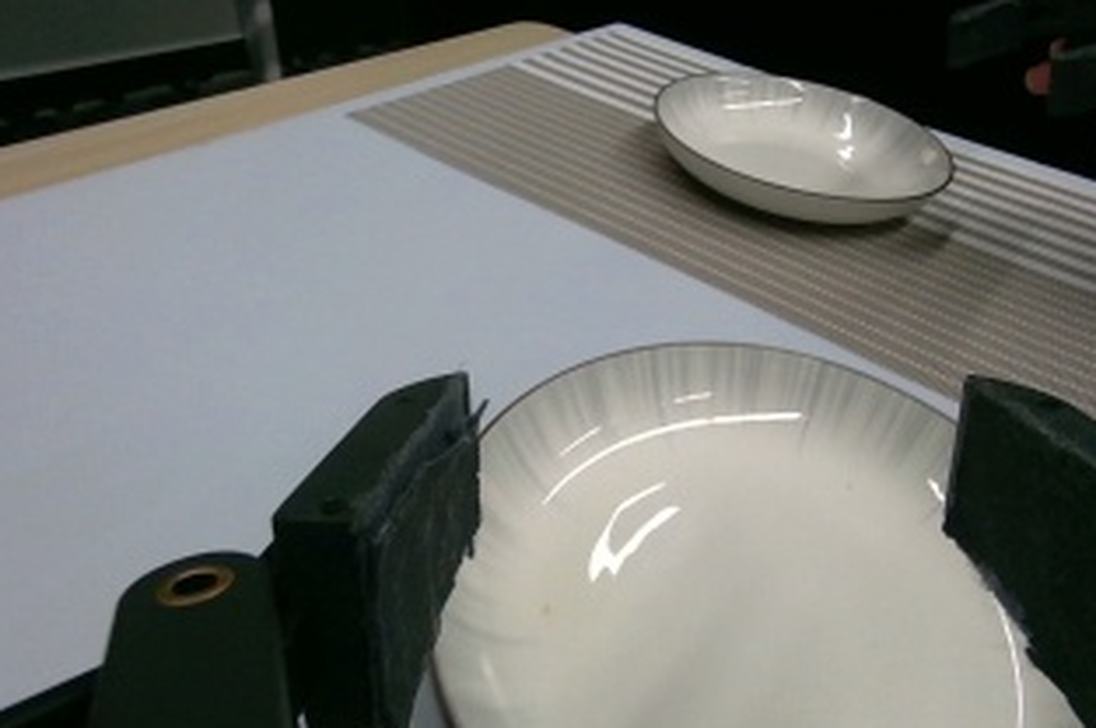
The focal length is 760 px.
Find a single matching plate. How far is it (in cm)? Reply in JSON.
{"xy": [807, 141], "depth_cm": 52.0}
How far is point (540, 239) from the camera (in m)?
0.38
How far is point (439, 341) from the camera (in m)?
0.31
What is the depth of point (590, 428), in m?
0.24
